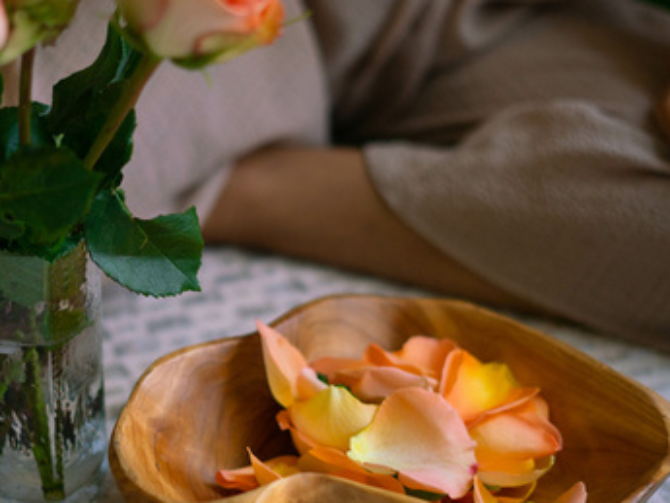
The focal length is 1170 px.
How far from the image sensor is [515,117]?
1056mm

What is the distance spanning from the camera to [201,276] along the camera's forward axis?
1.02 meters

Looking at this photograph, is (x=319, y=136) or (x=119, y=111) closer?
(x=119, y=111)

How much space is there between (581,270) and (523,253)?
0.16ft

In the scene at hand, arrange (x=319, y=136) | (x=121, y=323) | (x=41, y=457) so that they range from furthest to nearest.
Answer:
(x=319, y=136)
(x=121, y=323)
(x=41, y=457)

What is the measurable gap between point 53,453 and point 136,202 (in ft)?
1.08

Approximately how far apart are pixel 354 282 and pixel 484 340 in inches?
11.1

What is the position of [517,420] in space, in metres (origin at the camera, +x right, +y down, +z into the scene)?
(0.10, 0.10, 0.68)

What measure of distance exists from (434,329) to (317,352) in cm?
8

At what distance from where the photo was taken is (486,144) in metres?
1.04

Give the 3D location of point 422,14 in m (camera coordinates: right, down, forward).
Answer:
(0.08, -0.23, 1.14)

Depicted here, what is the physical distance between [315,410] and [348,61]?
1.83ft

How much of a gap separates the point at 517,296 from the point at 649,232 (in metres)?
0.12

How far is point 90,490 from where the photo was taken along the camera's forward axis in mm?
729

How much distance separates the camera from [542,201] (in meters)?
0.99

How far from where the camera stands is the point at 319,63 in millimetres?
1113

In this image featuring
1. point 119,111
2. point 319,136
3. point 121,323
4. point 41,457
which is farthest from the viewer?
point 319,136

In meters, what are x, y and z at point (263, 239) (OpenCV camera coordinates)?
(-0.07, -0.01, 1.07)

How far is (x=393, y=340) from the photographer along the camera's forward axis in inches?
31.3

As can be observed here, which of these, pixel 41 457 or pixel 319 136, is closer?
pixel 41 457

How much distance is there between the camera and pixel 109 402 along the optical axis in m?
0.86

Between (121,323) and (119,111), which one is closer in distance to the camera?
(119,111)

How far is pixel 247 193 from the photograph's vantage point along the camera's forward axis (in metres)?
1.06
